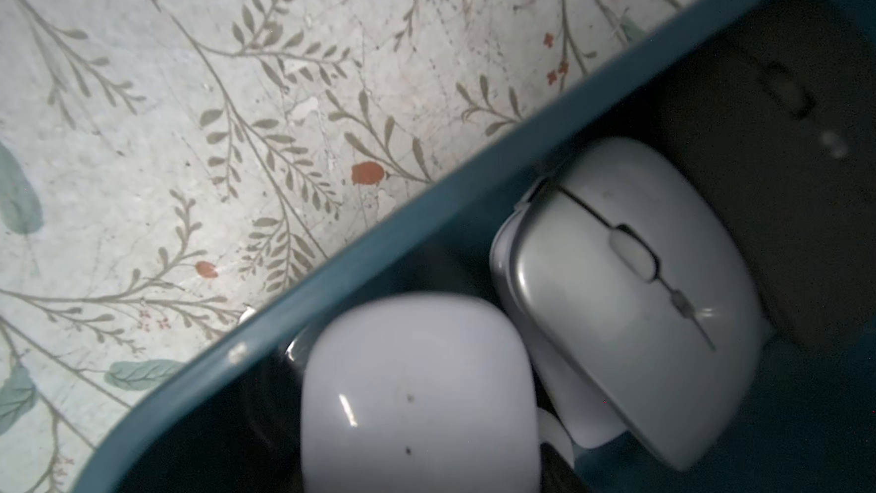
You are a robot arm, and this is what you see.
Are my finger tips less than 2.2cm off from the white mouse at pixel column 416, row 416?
no
